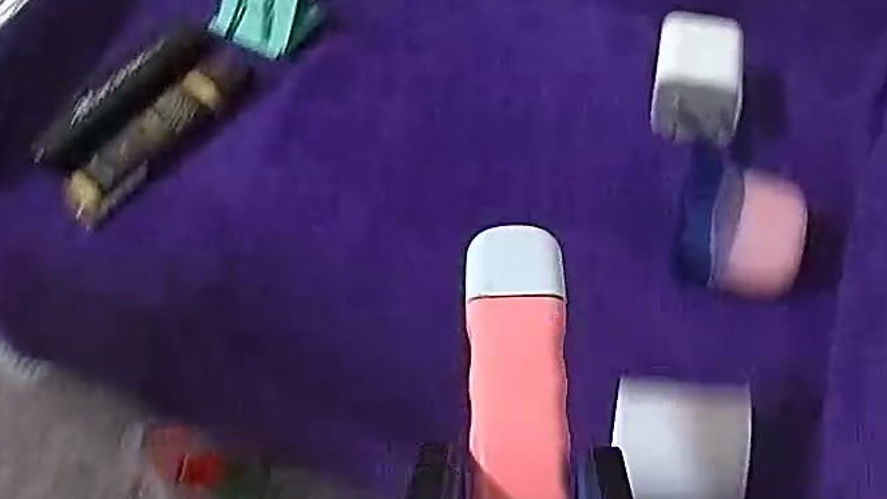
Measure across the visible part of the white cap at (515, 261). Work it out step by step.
Physical span ≈ 1.5 cm
Endpoints: (465, 264), (560, 259)
Span in pixels = sqrt((560 - 465)^2 + (264 - 259)^2) = 95 px
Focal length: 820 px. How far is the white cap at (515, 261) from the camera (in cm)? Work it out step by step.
Depth = focal length * physical span / span in pixels = 820 * 1.5 / 95 = 12.9 cm
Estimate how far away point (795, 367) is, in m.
0.211
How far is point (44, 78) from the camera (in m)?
0.284
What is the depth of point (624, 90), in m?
0.268
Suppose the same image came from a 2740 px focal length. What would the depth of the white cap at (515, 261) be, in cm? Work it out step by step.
Depth = focal length * physical span / span in pixels = 2740 * 1.5 / 95 = 43.3 cm
